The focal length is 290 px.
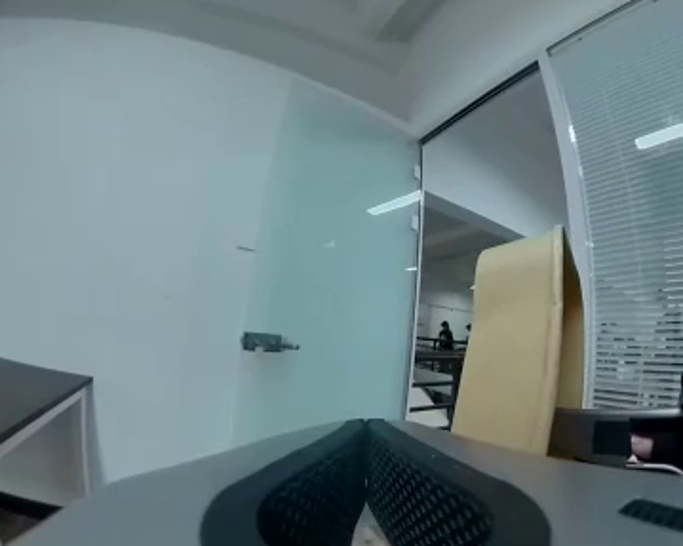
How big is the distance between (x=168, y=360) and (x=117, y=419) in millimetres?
387

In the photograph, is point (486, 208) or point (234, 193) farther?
point (486, 208)

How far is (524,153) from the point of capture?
3.102 meters

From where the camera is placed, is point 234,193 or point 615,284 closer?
point 615,284

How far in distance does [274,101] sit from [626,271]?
1899mm

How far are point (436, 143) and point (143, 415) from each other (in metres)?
2.865

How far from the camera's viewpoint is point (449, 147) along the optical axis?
248.7 centimetres

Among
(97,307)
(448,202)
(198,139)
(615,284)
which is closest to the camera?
(615,284)

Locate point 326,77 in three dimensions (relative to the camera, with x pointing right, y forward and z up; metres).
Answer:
(-0.138, 1.997, 1.517)

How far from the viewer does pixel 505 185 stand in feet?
9.289

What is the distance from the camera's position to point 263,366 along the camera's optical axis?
1298 mm

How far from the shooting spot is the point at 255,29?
1.791m

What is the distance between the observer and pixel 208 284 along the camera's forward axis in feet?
4.402

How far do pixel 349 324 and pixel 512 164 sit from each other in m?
2.891

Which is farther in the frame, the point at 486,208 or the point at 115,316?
the point at 486,208

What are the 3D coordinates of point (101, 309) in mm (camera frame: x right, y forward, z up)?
(-1105, 1125, -156)

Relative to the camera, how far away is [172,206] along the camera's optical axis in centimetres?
130.7

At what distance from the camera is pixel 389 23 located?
7.253 feet

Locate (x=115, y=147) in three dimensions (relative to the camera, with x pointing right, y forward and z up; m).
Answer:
(-1.144, 1.204, 0.634)

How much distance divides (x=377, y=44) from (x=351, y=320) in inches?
98.28

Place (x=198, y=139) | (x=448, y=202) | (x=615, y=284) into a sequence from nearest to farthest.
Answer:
(x=615, y=284)
(x=198, y=139)
(x=448, y=202)

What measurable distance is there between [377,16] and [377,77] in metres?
0.615

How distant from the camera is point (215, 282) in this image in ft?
4.458
